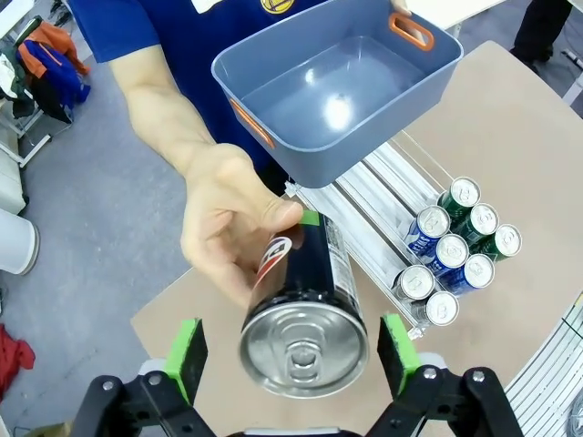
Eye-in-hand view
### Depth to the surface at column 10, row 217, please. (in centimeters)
about 152.8 centimetres

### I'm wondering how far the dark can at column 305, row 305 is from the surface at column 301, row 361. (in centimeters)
about 2.8 centimetres

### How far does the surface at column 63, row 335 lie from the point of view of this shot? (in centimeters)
about 152.9 centimetres

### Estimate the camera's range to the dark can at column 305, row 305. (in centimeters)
about 12.7 centimetres

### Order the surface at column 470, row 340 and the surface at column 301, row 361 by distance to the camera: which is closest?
the surface at column 301, row 361

